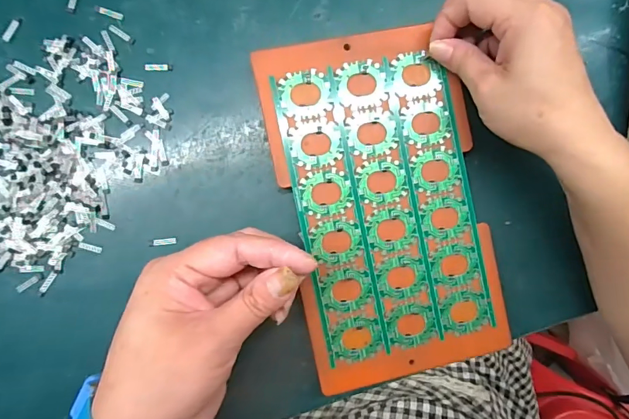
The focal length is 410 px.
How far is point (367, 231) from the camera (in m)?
0.281
